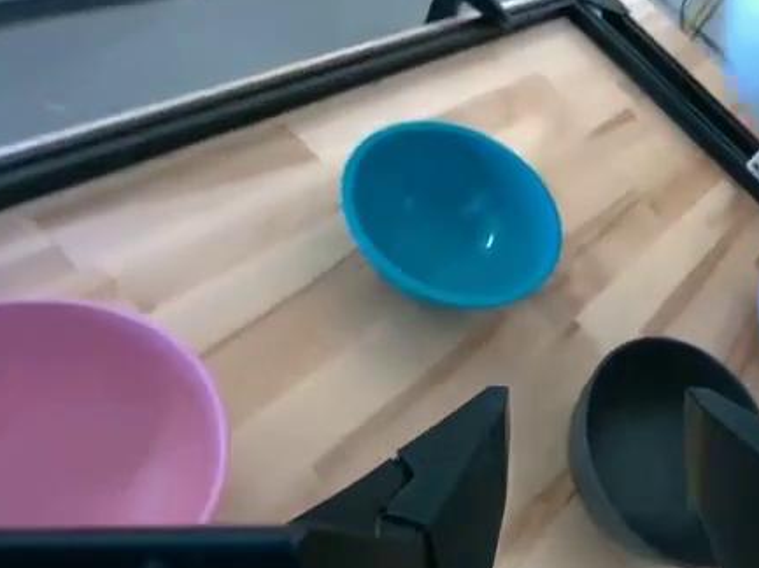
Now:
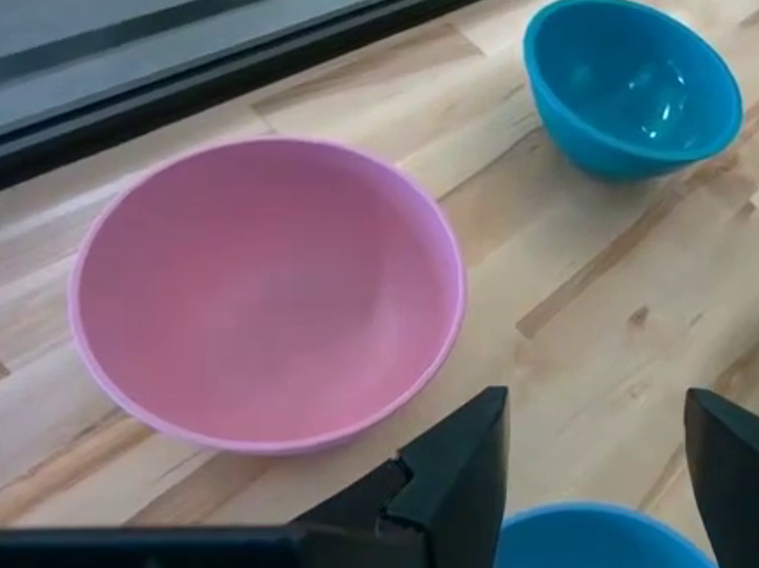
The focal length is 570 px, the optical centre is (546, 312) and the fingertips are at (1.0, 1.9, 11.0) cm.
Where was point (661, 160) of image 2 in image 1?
[469, 305]
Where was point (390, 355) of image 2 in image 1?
[156, 504]
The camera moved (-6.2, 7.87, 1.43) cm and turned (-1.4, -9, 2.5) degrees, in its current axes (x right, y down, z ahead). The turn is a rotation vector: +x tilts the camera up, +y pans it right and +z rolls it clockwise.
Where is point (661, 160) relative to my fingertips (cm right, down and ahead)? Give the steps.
Same point in image 1: (469, 305)
Lens distortion: small
Without the rotation = (469, 305) rotated by (1.4, 9, -2.5) degrees = (558, 293)
Parallax in y = 293 - 160 = 133 px
Pixels from centre = 293 - 312 = -19 px
Depth = (focal length · move down - pixels from centre · move ahead) / parallax = (570 · 7.87 - (-19) · 1.43) / 133 = (4485.9 - (-27.17)) / 133 = 4513.07 / 133 = 33.9 cm
Right of the camera = (x - centre x) · depth / focal length = (661 - 546) · 33.9 / 570 = 6.8 cm
Down from the camera = (y - centre y) · depth / focal length = (160 - 312) · 33.9 / 570 = -9.0 cm
From the fingertips = (right, down, depth) - fingertips = (6.8, -9.0, 33.9) - (1.0, 1.9, 11.0) = (5.8, -10.9, 22.9) cm
Between the fingers? no
